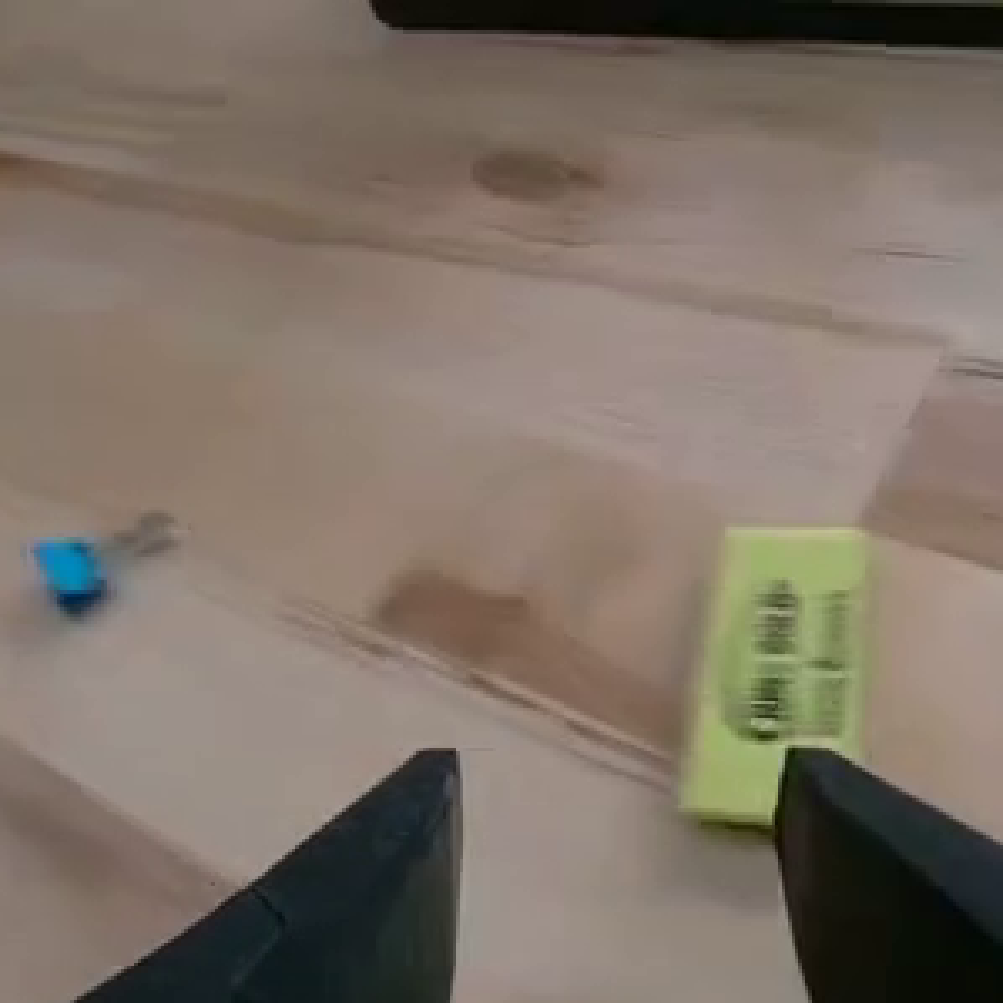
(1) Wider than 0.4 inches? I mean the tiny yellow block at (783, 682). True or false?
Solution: True
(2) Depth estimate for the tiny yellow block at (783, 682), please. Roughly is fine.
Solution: ~6 inches
